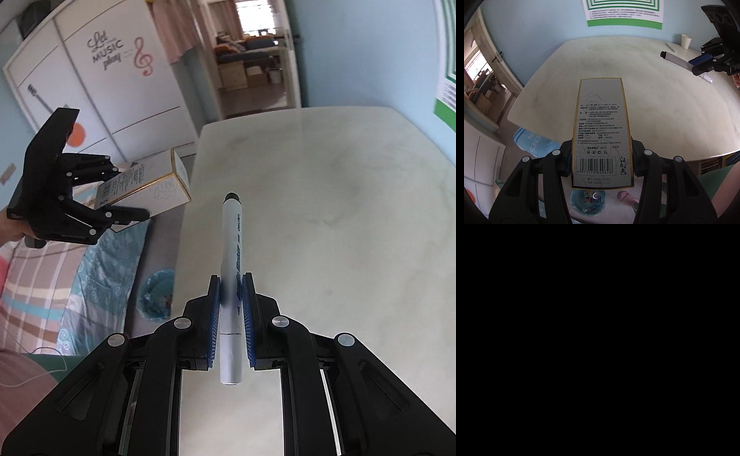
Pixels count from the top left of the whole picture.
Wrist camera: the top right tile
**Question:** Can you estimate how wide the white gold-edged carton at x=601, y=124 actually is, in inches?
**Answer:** About 1.9 inches across.

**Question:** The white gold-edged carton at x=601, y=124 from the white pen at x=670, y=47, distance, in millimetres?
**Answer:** Roughly 632 millimetres.

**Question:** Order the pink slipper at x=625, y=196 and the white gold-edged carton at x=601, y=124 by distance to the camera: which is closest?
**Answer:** The white gold-edged carton is the nearer one.

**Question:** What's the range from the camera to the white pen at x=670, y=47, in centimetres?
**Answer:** That's 42.2 centimetres.

